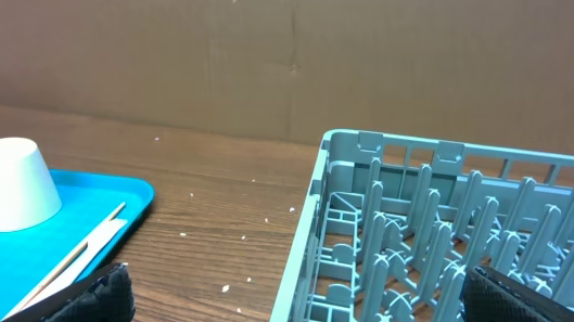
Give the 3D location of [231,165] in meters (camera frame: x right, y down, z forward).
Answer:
(-0.087, 0.007, 0.559)

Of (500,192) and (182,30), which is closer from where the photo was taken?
(500,192)

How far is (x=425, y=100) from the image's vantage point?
1.851 feet

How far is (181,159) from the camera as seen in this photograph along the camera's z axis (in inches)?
22.32

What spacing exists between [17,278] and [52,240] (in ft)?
0.18

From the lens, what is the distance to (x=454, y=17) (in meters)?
0.51

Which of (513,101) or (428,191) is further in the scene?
(513,101)

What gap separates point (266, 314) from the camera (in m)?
0.31

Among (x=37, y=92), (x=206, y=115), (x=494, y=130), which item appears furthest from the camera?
(x=37, y=92)

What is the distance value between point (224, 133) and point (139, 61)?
0.20m

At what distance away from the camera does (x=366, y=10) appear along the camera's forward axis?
0.53 meters

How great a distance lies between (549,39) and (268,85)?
17.00 inches

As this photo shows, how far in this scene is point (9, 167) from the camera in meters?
0.37

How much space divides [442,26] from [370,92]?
144 millimetres

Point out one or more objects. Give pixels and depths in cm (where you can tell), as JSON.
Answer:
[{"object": "rack wall", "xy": [321, 222]}, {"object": "cup", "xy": [12, 183], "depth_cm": 37.7}, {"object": "fork", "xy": [73, 254], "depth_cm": 34.8}]

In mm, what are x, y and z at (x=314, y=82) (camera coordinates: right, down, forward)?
(46, -132, 593)

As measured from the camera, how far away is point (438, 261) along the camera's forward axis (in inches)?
11.29

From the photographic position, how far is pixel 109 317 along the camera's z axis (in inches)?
3.39
